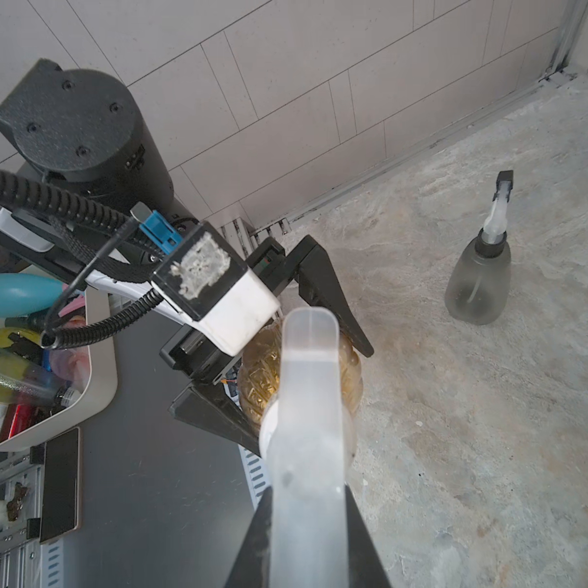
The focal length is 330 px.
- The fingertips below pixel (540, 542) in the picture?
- No.
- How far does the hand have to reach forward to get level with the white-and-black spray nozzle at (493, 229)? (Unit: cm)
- Estimated 31.2 cm.
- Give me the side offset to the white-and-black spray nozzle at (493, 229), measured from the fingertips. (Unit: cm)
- Something like 21.2 cm to the right.
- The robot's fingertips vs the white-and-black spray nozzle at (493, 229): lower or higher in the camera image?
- In the camera image, the robot's fingertips appear lower than the white-and-black spray nozzle at (493, 229).
